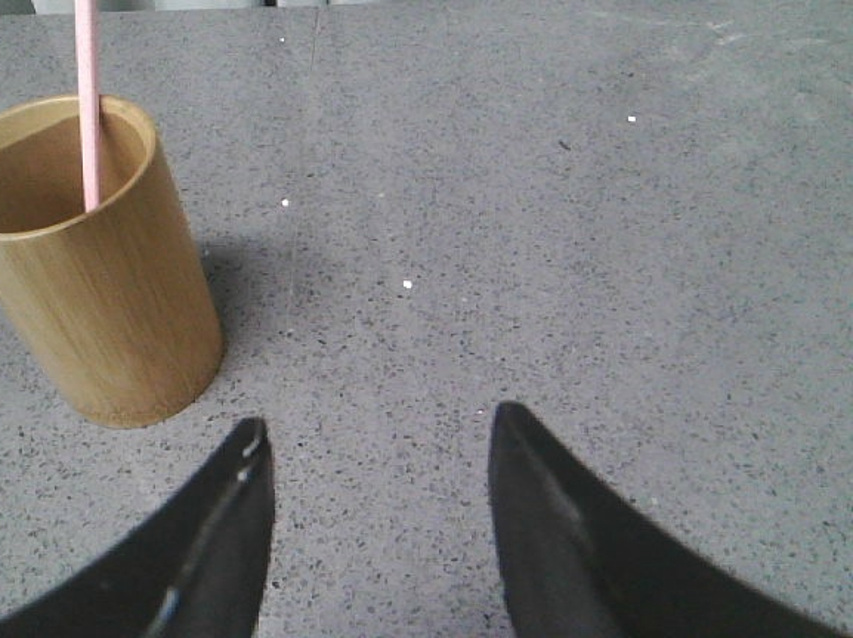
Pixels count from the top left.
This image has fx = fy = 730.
Does the width of the yellow bamboo cylinder at (102, 290) fall short of 14 cm? Reply YES or NO.

YES.

The pale pink chopstick at (82, 40) won't move. To reach it, does the yellow bamboo cylinder at (102, 290) go up or down in the image?

Up.

